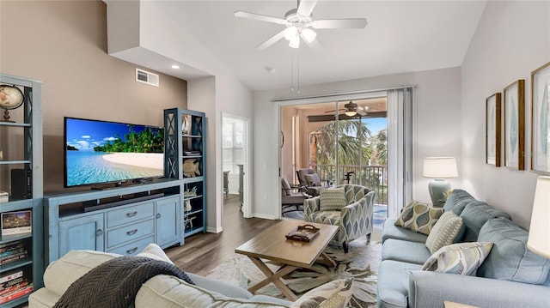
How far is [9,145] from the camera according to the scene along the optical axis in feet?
8.43

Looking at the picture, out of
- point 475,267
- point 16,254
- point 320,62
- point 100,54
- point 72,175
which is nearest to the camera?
point 475,267

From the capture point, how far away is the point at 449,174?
135 inches

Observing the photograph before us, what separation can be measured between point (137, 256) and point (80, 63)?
10.1 ft

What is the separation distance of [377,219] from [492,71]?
298 cm

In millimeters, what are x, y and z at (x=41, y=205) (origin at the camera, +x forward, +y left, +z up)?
(2396, 2134, -472)

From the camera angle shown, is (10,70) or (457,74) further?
(457,74)

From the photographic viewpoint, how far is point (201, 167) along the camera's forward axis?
434 centimetres

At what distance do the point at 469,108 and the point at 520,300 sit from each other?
2.85 metres

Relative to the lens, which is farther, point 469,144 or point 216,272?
point 469,144

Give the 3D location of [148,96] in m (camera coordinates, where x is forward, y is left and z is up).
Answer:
(3.94, 1.91, 0.87)

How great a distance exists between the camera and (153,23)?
127 inches

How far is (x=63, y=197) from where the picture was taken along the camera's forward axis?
2.48 metres

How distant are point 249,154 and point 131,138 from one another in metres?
2.32

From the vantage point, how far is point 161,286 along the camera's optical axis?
2.84 ft

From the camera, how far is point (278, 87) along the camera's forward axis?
16.8ft

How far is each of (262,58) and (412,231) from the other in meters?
3.20

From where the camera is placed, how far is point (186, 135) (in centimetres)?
405

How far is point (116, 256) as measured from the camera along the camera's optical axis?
3.55 ft

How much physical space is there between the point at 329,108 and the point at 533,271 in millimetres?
3958

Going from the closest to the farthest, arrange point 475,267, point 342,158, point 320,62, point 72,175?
1. point 475,267
2. point 72,175
3. point 320,62
4. point 342,158

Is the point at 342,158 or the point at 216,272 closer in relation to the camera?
the point at 216,272

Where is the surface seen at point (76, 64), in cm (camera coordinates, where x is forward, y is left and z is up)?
(308, 233, 105)
